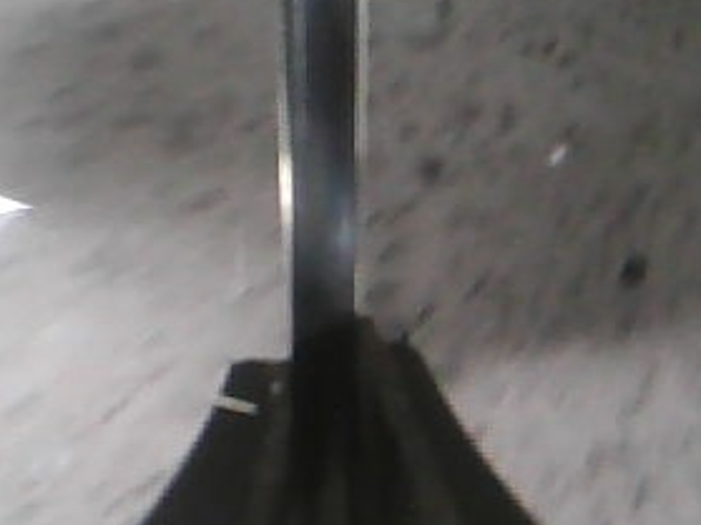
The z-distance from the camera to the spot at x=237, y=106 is 14 cm.
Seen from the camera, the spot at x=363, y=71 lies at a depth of 13 cm.
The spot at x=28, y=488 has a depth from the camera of 15 cm.
